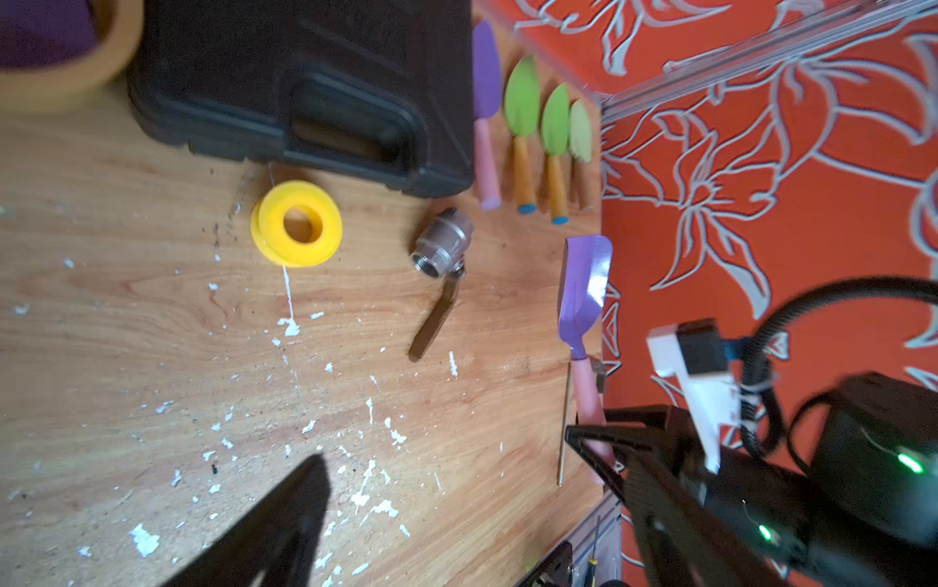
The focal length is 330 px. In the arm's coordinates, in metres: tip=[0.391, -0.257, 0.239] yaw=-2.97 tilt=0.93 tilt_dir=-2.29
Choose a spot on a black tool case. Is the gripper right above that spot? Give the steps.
Black tool case: pixel (327, 84)
Spot straight below the gripper: (265, 368)
Gap right in the picture ≈ 0.014 m
Gap up in the picture ≈ 0.181 m
Picture right, in the arm's axes = (cos(yaw), sin(yaw)) = (cos(-2.97), sin(-2.97)) = (-0.985, -0.171)
Picture up, in the arm's axes = (-sin(yaw), cos(yaw)) = (0.171, -0.985)
Move = gap right × picture right + gap up × picture up = 0.014 × (-0.985, -0.171) + 0.181 × (0.171, -0.985) = (0.017, -0.181) m
Goal = tip + move = (0.391, -0.257) + (0.017, -0.181) = (0.408, -0.438) m
Length of the move = √(0.017² + (-0.181)²) = 0.182 m
Lined up (within 0.02 m)? 0.182 ≥ 0.02, so no
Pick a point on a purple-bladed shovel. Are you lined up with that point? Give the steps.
Purple-bladed shovel: pixel (486, 66)
Spot straight below the gripper: (265, 368)
Gap right in the picture ≈ 0.219 m
Gap up in the picture ≈ 0.317 m
Picture right, in the arm's axes = (cos(yaw), sin(yaw)) = (cos(-2.97), sin(-2.97)) = (-0.985, -0.171)
Picture up, in the arm's axes = (-sin(yaw), cos(yaw)) = (0.171, -0.985)
Move = gap right × picture right + gap up × picture up = 0.219 × (-0.985, -0.171) + 0.317 × (0.171, -0.985) = (-0.162, -0.350) m
Goal = tip + move = (0.391, -0.257) + (-0.162, -0.350) = (0.229, -0.607) m
Length of the move = √((-0.162)² + (-0.350)²) = 0.386 m
Lined up (within 0.02 m)? 0.386 ≥ 0.02, so no
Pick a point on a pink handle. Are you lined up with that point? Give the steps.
Pink handle: pixel (486, 178)
Spot straight below the gripper: (265, 368)
Gap right in the picture ≈ 0.205 m
Gap up in the picture ≈ 0.179 m
Picture right, in the arm's axes = (cos(yaw), sin(yaw)) = (cos(-2.97), sin(-2.97)) = (-0.985, -0.171)
Picture up, in the arm's axes = (-sin(yaw), cos(yaw)) = (0.171, -0.985)
Move = gap right × picture right + gap up × picture up = 0.205 × (-0.985, -0.171) + 0.179 × (0.171, -0.985) = (-0.171, -0.211) m
Goal = tip + move = (0.391, -0.257) + (-0.171, -0.211) = (0.220, -0.468) m
Length of the move = √((-0.171)² + (-0.211)²) = 0.272 m
Lined up (within 0.02 m)? 0.272 ≥ 0.02, so no
